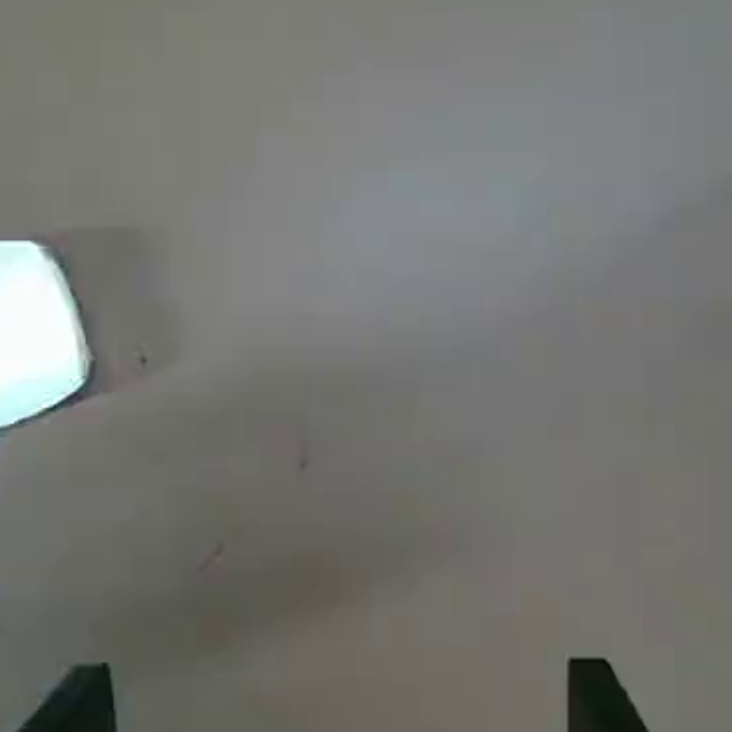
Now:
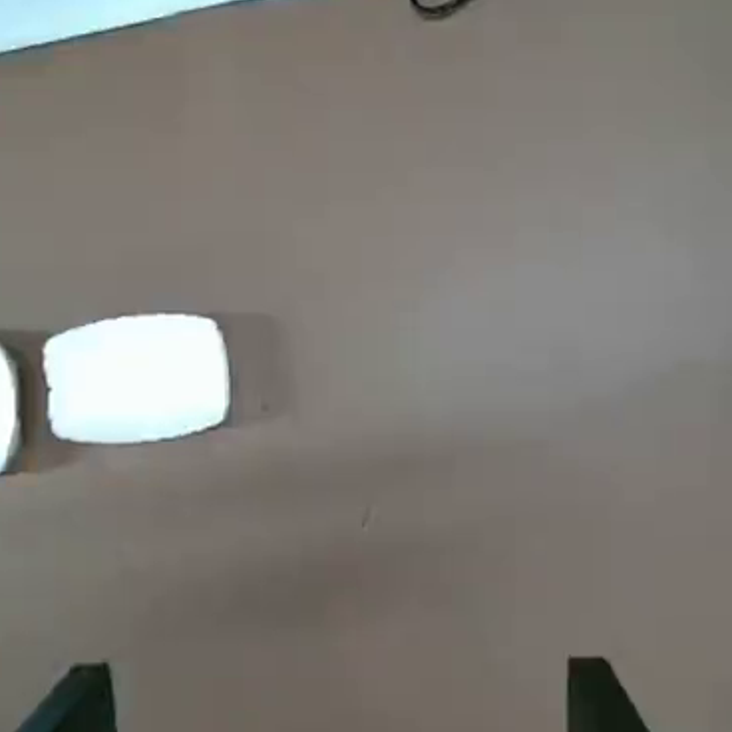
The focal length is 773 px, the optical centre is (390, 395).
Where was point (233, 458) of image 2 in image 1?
[112, 433]
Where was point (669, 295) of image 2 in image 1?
[665, 107]
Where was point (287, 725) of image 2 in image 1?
out of view
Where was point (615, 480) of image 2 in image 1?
[629, 368]
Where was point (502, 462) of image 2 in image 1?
[479, 371]
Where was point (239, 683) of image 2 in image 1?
[184, 725]
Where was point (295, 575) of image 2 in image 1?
[230, 573]
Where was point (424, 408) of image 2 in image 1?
[363, 317]
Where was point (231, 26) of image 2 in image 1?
out of view
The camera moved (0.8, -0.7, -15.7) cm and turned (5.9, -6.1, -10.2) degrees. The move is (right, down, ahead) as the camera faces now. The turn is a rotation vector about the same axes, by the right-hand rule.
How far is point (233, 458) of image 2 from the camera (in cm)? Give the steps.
Same point in image 1: (112, 433)
Lens distortion: small
Corrected for the turn = (112, 433) rotated by (-5.9, 6.1, 10.2) degrees = (191, 469)
Disparity in x = 191 - 233 = -42 px
Pixels from centre = 191 - 390 = -199 px
Depth = (focal length * move right - pixels from centre * move ahead) / disparity = (773 * 0.8 - (-199) * (-15.7)) / (-42) = (618.4 - 3124.3) / (-42) = -2505.9 / (-42) = 59.7 cm
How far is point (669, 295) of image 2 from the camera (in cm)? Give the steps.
Same point in image 1: (665, 107)
Lens distortion: small
Corrected for the turn = (665, 107) rotated by (-5.9, 6.1, 10.2) degrees = (793, 244)
Disparity in x = 793 - 669 = 124 px
Pixels from centre = 793 - 390 = 403 px
Depth = (focal length * move right - pixels from centre * move ahead) / disparity = (773 * 0.8 - 403 * (-15.7)) / 124 = (618.4 - (-6327.1)) / 124 = 6945.5 / 124 = 56.0 cm
